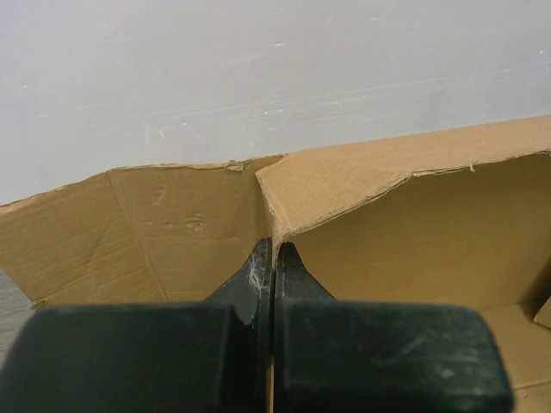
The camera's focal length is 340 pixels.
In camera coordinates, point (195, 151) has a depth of 38.8cm.
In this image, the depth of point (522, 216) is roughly 21.8cm.
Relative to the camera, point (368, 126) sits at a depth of 41.9cm.
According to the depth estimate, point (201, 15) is 30.4cm from the camera.
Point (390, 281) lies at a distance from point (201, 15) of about 27.9cm.
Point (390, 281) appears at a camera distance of 23.2cm.
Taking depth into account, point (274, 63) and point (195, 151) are 13.0cm apart.
